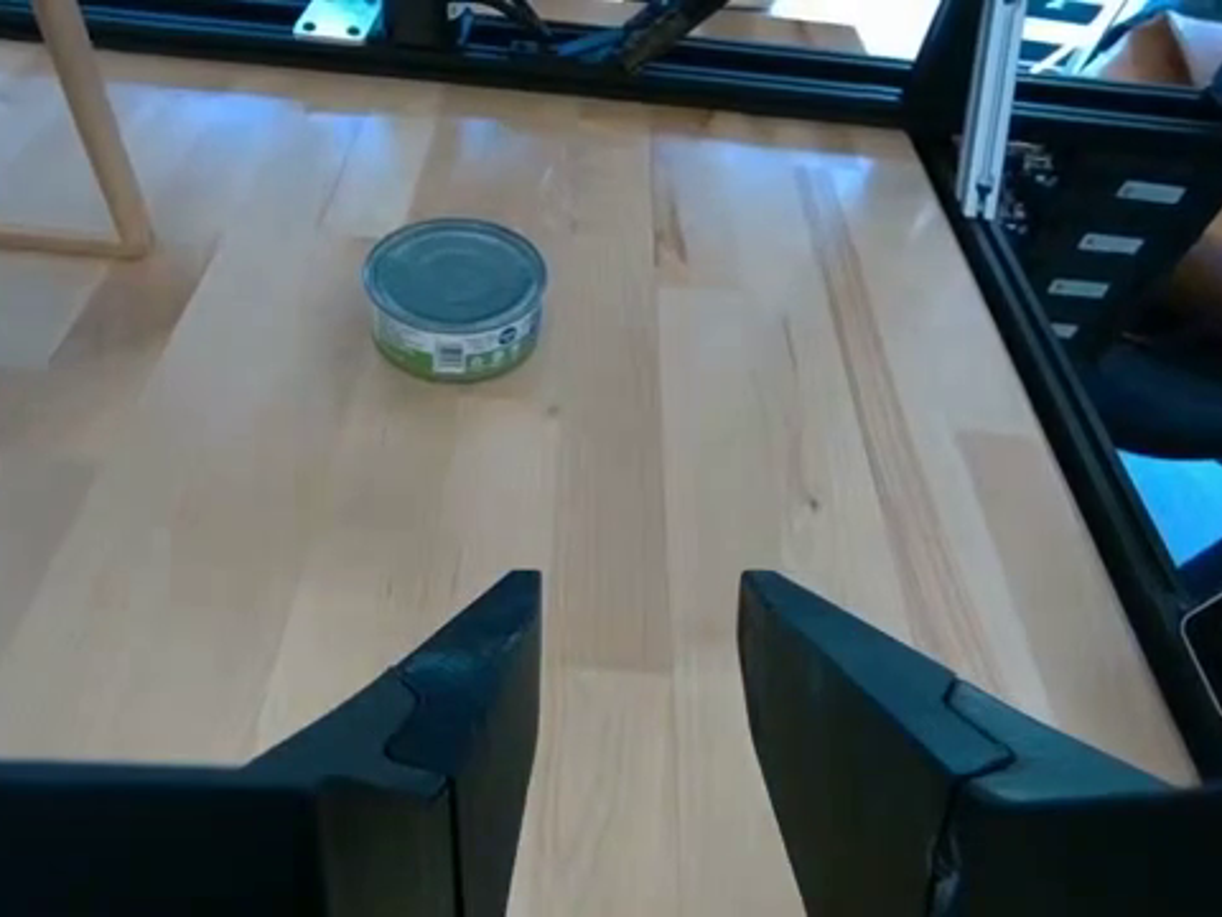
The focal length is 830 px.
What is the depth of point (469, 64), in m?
0.562
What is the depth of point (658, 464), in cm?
35.8
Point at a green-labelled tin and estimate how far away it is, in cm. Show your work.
Location: (454, 276)
Endpoints: (372, 300), (540, 300)
Apparent size = 540 - 372 = 168 px
True size ≈ 7.5 cm
Distance from the camera = focal length * true size / apparent size = 830 * 7.5 / 168 = 37.1 cm
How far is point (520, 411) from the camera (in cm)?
37.2
